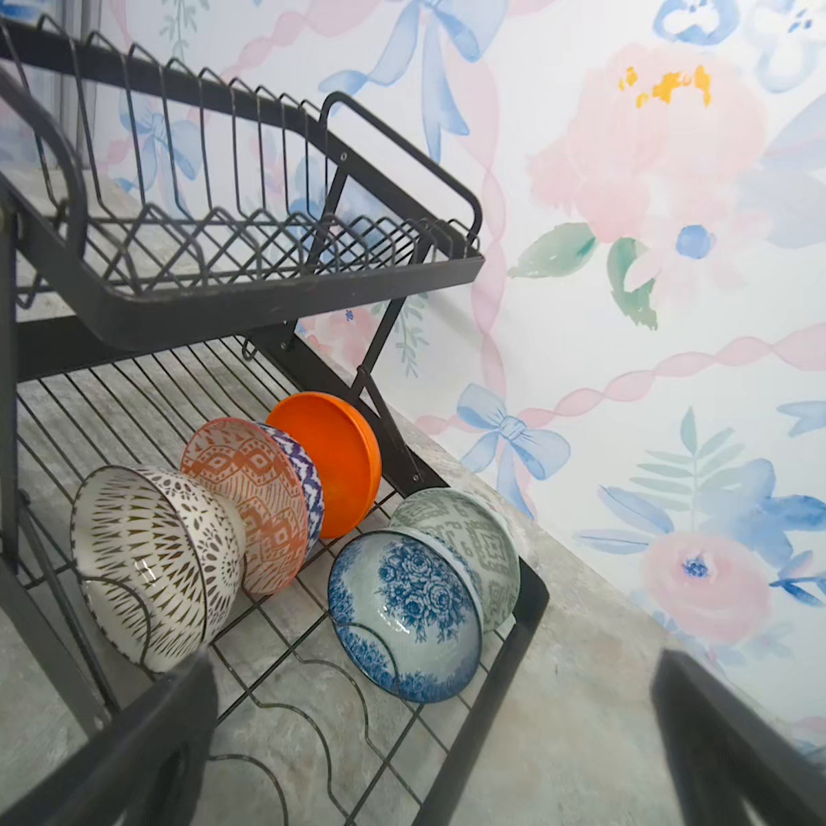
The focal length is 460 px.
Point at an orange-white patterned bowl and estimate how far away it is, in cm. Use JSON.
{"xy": [235, 460], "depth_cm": 35.7}
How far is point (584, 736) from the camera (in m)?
0.402
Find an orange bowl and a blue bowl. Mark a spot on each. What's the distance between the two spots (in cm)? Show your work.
Orange bowl: at (332, 431), depth ≈ 38.2 cm
Blue bowl: at (405, 612), depth ≈ 36.6 cm
Difference in the image plane ≈ 14.7 cm
Depth difference = 38.2 - 36.6 = 1.6 cm
Distance = sqrt(difference in the image plane^2 + depth difference^2) = sqrt(14.7^2 + 1.6^2) = 14.8 cm
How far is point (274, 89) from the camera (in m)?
0.519
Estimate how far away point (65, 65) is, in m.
0.242
